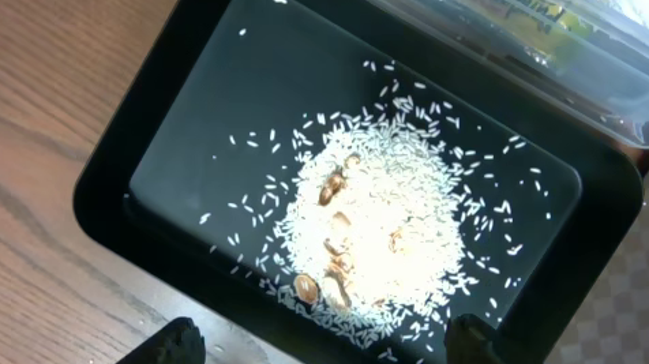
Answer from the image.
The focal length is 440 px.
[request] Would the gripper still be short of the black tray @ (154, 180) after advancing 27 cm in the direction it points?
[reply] No
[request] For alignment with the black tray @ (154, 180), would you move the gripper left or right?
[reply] Left
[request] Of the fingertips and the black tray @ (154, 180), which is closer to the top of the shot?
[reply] The black tray @ (154, 180)
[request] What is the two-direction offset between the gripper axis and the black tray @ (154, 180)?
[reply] Left 10.3 cm; down 4.8 cm
